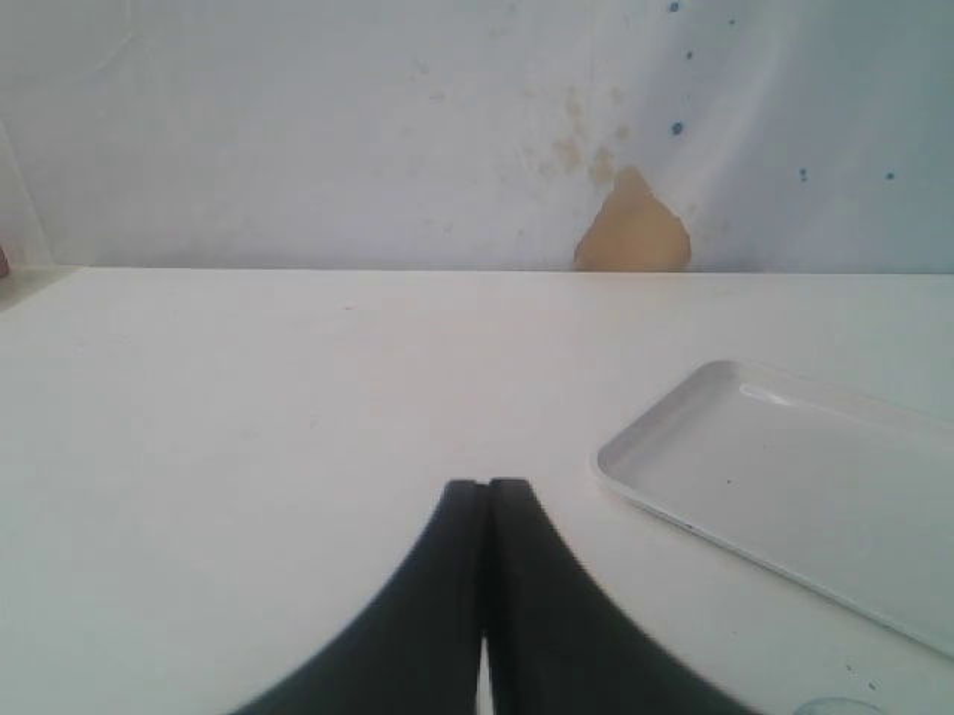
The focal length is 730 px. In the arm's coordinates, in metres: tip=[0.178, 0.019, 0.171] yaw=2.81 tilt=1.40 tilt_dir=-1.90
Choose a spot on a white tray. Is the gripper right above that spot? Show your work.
White tray: pixel (816, 480)
Spot straight below the gripper: below the image
Offset right in the image ≈ 0.187 m
Offset up in the image ≈ 0.234 m
Image right, in the arm's axes = (cos(yaw), sin(yaw)) = (cos(2.81), sin(2.81)) = (-0.946, 0.326)
Image up, in the arm's axes = (-sin(yaw), cos(yaw)) = (-0.326, -0.946)
Move = offset right × image right + offset up × image up = 0.187 × (-0.946, 0.326) + 0.234 × (-0.326, -0.946) = (-0.253, -0.160) m
Goal = tip + move = (0.178, 0.019) + (-0.253, -0.160) = (-0.075, -0.141) m
Distance to move = √((-0.253)² + (-0.160)²) = 0.299 m
Lined up (within 0.02 m)? 0.299 ≥ 0.02, so no
